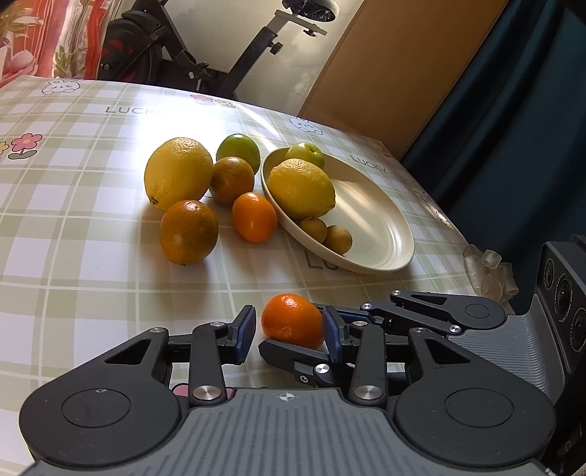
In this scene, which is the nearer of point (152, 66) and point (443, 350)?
point (443, 350)

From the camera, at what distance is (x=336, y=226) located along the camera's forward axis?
0.24m

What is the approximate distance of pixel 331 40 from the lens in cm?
102.9

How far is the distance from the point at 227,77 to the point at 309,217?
3.004 ft

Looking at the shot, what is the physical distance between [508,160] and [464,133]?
0.568 feet

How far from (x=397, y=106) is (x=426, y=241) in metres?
0.43

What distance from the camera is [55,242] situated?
0.14 metres

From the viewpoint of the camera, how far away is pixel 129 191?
202 mm

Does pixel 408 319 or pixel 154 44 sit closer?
pixel 408 319

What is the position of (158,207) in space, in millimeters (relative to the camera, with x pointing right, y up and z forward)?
(-95, 29, 184)

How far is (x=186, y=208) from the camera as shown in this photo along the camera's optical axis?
16.5 cm

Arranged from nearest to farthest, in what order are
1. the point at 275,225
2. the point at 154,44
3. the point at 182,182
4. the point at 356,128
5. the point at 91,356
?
the point at 91,356 < the point at 182,182 < the point at 275,225 < the point at 356,128 < the point at 154,44

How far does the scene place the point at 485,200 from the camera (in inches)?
18.59

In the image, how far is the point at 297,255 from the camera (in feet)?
0.79

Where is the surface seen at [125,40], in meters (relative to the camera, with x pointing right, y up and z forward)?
(-0.665, 0.850, 0.734)

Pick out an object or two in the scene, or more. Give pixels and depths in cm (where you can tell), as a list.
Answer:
- green fruit (306,154)
- bright orange mandarin (293,324): 14.4 cm
- dark curtain (513,128)
- big lemon (178,172): 17.7 cm
- cream plate (366,220): 32.3 cm

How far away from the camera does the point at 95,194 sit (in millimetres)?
183

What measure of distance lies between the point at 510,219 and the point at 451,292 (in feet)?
0.93
